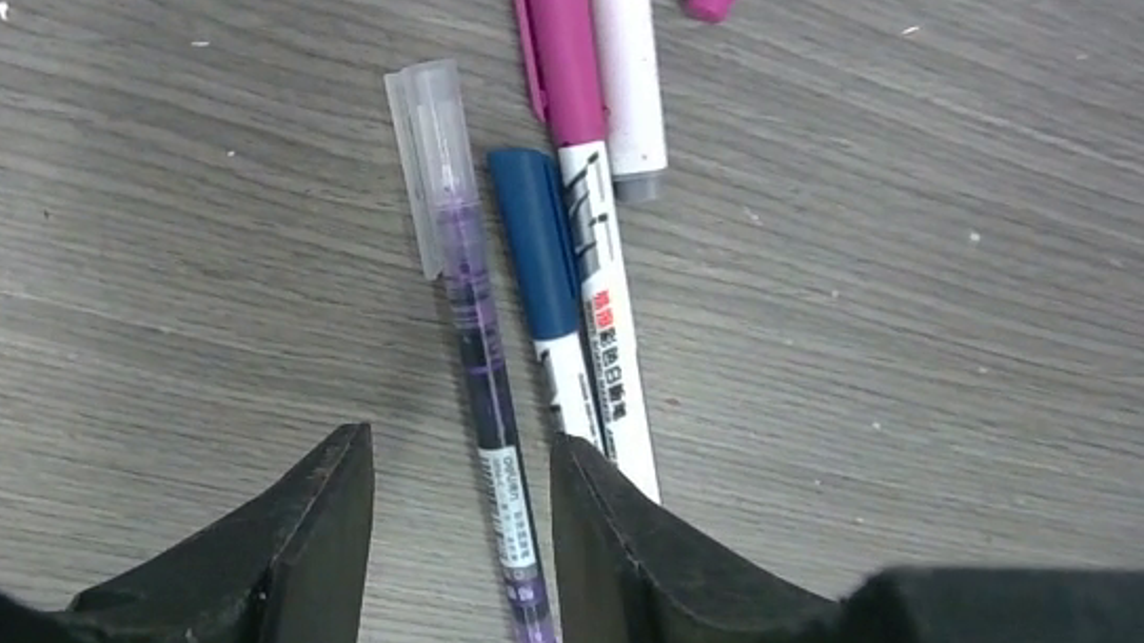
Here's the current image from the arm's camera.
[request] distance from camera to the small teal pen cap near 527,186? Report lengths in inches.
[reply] 6.8in
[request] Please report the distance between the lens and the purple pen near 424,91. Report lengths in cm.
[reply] 16.5cm
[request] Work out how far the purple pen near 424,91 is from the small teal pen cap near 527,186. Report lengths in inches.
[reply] 1.1in
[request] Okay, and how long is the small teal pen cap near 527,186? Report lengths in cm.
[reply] 4.0cm
